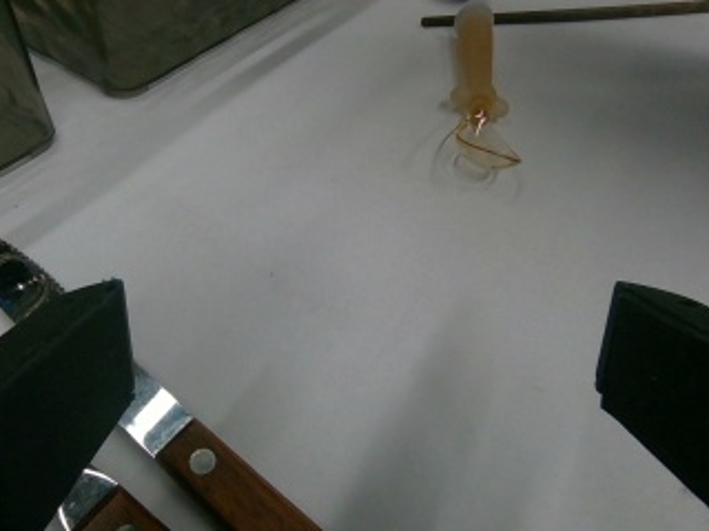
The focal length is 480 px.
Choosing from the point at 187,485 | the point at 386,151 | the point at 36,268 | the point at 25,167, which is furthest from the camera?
the point at 386,151

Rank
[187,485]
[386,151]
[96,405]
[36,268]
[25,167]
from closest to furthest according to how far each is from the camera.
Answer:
[96,405]
[187,485]
[36,268]
[25,167]
[386,151]

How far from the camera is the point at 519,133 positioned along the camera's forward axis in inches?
9.02

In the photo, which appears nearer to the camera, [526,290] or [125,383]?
[125,383]

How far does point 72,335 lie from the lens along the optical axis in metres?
0.064

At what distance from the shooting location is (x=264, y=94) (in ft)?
0.693

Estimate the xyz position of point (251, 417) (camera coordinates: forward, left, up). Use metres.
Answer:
(0.126, 0.027, -0.040)

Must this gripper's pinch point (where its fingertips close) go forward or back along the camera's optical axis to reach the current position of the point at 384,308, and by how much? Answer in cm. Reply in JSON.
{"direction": "forward", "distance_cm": 4.2}

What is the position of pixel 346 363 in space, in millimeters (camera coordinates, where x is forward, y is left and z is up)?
(141, 2, -29)

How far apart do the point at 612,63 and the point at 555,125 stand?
3.54 inches

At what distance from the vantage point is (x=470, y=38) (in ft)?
0.828

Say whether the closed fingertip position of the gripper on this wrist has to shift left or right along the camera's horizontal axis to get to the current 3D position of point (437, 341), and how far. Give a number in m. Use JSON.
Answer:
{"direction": "right", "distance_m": 0.024}

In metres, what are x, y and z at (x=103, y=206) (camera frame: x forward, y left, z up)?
(0.157, 0.085, 0.020)

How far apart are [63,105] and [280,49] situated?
0.104 m

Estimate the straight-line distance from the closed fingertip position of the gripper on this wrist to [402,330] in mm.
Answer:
42

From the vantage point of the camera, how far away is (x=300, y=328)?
0.145 m

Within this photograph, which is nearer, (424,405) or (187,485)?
(187,485)

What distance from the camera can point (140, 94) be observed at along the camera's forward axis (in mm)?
194

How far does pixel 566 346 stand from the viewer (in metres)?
0.161

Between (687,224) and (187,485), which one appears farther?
(687,224)

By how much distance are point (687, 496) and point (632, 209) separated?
0.117 metres

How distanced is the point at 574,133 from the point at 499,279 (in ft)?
0.359

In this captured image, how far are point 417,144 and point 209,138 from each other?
87mm

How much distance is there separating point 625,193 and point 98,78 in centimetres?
22.8

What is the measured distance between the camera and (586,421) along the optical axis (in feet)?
0.478

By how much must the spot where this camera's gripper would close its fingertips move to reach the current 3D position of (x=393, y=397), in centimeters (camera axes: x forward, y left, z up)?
(2.4, -0.9, -3.0)

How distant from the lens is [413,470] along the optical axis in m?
0.127
